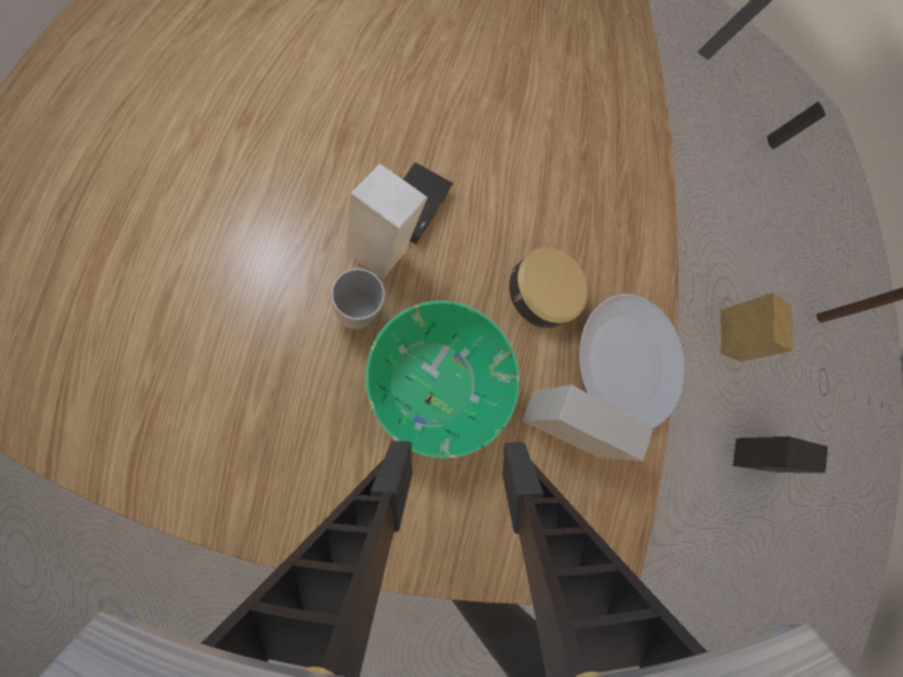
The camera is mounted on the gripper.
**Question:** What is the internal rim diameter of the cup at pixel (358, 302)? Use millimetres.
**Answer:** 44 mm

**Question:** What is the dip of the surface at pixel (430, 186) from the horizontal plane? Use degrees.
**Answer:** 0 deg

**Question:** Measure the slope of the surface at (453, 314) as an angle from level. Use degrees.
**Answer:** 71 deg

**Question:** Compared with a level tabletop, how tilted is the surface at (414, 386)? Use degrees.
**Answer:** 0 deg

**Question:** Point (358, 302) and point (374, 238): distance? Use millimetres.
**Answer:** 81 mm

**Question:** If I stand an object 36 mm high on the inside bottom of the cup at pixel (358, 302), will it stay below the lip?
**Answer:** Yes

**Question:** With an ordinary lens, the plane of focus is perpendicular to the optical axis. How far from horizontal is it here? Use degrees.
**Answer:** 19 deg

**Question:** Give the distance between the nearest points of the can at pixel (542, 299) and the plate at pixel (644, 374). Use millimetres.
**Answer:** 14 mm

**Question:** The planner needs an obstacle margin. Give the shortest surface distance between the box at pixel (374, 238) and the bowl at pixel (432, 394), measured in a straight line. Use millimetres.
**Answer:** 49 mm

